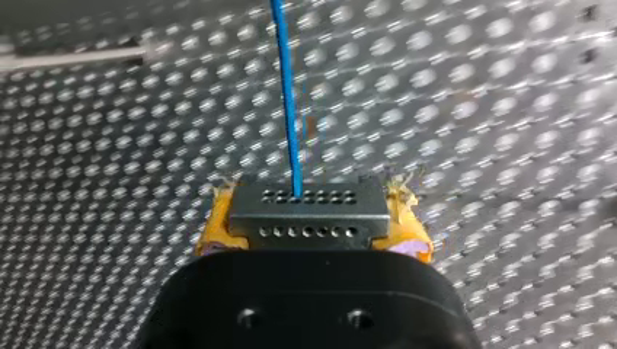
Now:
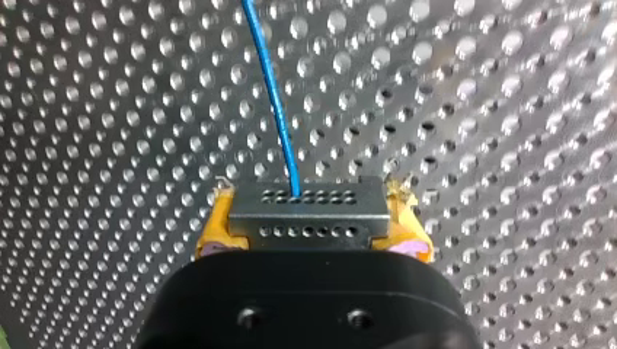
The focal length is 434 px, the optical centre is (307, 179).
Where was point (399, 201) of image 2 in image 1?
on the gripper
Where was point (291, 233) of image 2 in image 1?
moved
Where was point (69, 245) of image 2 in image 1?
out of view
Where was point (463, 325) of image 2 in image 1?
on the gripper
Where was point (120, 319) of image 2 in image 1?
out of view
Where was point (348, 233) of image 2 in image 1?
moved
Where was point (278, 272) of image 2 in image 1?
on the gripper
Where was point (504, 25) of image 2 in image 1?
hidden
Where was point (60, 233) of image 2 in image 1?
out of view
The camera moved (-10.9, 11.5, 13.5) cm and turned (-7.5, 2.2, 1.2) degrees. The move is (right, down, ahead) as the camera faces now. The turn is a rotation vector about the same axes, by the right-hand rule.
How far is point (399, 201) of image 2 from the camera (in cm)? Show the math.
Same point in image 1: it moves with the camera, so can't triangulate
Estimated depth ≈ 13.0 cm
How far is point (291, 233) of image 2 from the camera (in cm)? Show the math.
Same point in image 1: it moved, so can't triangulate
Estimated depth ≈ 11.9 cm
